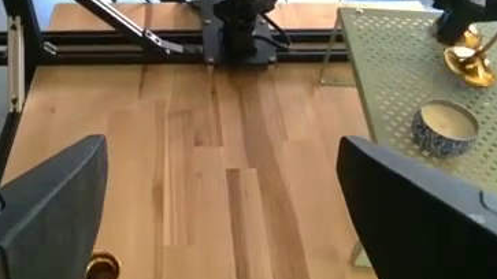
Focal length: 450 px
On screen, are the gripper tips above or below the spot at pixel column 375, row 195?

above

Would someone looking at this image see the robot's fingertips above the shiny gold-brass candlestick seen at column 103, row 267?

yes

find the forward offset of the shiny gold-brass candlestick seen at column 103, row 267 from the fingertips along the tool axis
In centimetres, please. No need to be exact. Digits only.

18

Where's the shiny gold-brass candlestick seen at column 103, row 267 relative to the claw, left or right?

left

